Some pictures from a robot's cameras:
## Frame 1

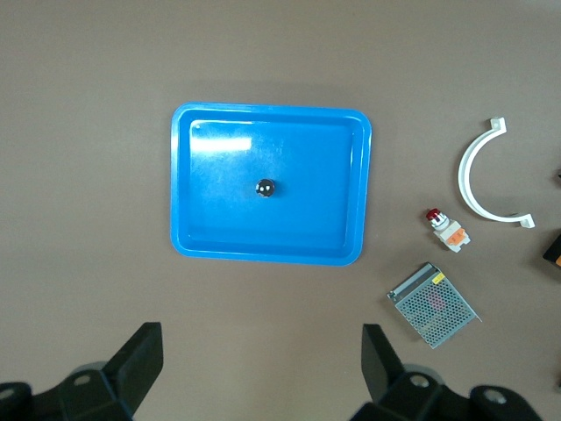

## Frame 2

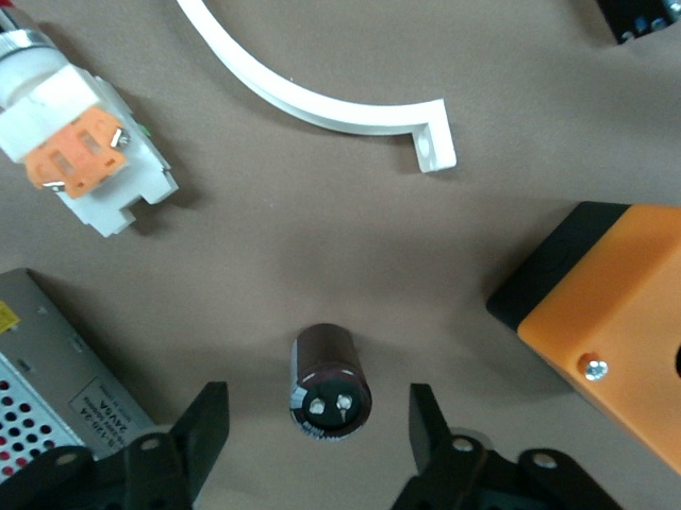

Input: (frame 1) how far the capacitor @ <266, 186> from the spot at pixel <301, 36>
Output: 10.3 inches
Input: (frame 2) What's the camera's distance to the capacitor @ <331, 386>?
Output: 5.8 inches
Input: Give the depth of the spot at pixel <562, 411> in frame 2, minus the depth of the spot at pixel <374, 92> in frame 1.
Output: -14.3 inches
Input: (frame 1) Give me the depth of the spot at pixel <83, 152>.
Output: 23.8 inches
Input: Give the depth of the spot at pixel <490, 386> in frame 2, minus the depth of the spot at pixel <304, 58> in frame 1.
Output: -14.4 inches
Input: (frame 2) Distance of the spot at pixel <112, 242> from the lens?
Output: 6.8 inches
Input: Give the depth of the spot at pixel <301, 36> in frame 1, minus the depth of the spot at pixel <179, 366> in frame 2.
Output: 15.0 inches
